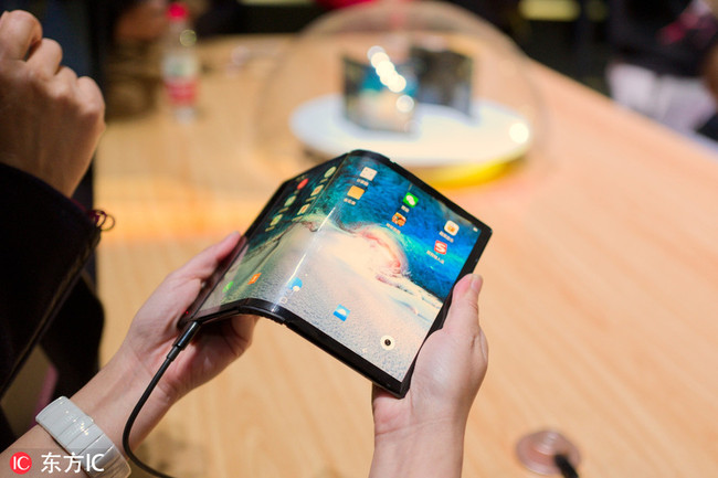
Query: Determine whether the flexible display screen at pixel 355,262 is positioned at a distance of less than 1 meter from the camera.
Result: Yes
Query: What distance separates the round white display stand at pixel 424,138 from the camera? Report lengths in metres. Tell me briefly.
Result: I'd estimate 1.122 meters.
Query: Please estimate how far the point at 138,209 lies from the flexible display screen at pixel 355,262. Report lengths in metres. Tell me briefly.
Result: ~0.496 meters
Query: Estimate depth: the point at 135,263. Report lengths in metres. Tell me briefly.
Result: Around 0.917 meters.
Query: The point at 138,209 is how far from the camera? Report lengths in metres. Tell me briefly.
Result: The camera is 1.033 meters from the point at 138,209.
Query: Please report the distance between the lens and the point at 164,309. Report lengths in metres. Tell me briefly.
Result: Roughly 0.656 meters from the viewpoint.
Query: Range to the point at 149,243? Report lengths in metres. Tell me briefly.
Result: Close to 0.958 meters.
